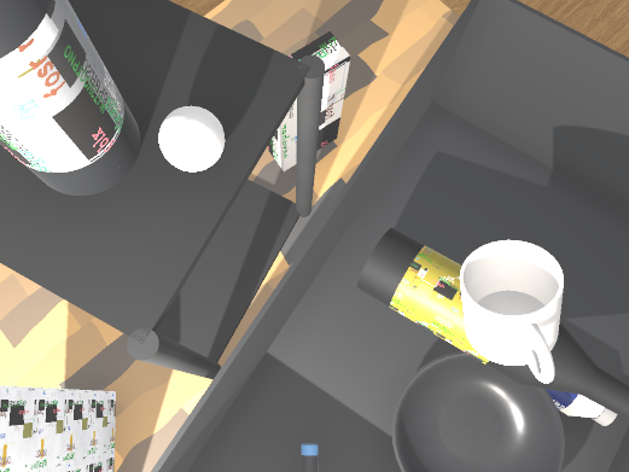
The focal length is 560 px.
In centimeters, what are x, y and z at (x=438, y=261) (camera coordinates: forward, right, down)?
(57.2, 12.6, 2.6)

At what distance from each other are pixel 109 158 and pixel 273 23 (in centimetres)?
51.7

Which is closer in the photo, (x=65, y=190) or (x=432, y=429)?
(x=65, y=190)

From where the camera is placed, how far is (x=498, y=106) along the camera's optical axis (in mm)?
694

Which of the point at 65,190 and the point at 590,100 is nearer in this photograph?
the point at 65,190

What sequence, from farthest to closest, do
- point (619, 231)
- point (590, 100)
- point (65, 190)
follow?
point (619, 231) → point (590, 100) → point (65, 190)

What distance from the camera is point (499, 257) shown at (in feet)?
1.659

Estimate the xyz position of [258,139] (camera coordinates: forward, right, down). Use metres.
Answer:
(0.389, -0.039, -0.068)

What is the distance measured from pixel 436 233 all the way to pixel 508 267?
0.197 meters

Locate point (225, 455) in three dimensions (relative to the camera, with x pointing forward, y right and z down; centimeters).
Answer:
(62.4, -10.0, 24.6)

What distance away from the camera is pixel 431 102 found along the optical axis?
0.757 m

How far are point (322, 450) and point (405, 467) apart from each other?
9.2 centimetres

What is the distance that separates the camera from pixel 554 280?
47.7 centimetres

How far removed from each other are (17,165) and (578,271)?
24.73 inches

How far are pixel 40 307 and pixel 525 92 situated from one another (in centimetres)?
62.7

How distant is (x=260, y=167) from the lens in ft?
2.387

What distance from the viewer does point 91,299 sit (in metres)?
0.353

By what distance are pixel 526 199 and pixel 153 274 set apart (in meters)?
0.530

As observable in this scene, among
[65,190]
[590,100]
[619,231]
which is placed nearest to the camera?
[65,190]

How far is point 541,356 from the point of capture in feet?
1.415

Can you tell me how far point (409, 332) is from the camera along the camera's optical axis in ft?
2.202

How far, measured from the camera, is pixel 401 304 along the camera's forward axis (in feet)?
1.884
